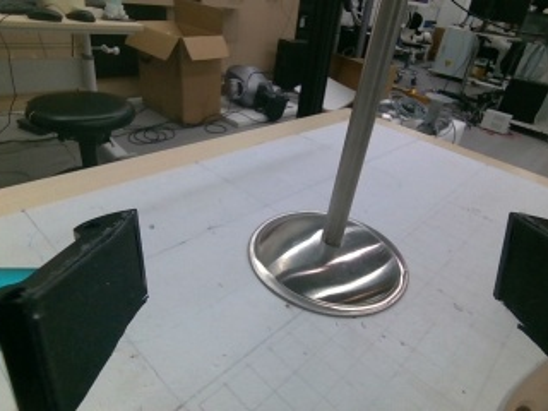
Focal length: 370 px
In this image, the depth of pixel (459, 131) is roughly 236 cm.
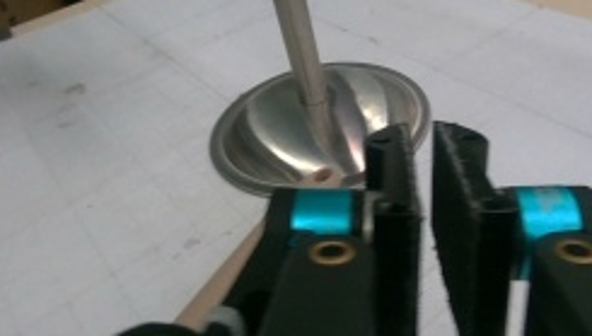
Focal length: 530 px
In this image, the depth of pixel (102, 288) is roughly 28 cm.
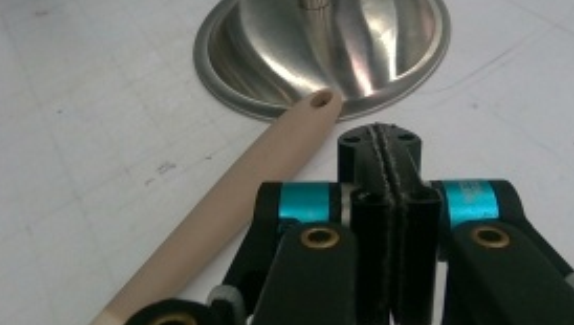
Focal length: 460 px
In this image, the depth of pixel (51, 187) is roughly 23 cm.
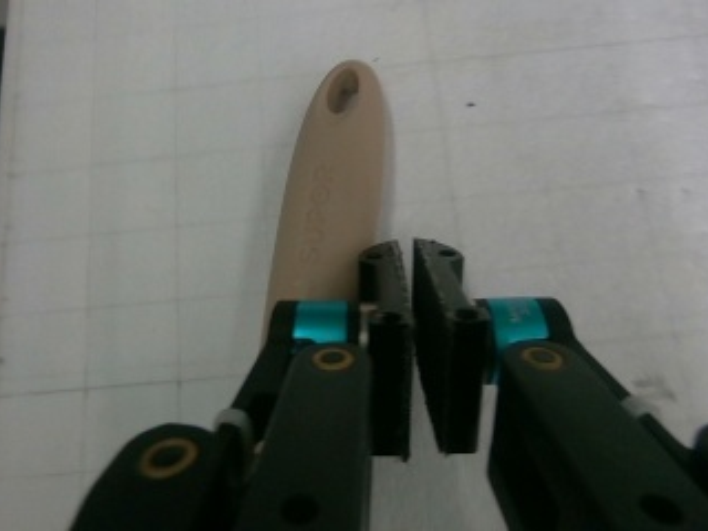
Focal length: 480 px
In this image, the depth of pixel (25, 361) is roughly 12 cm.
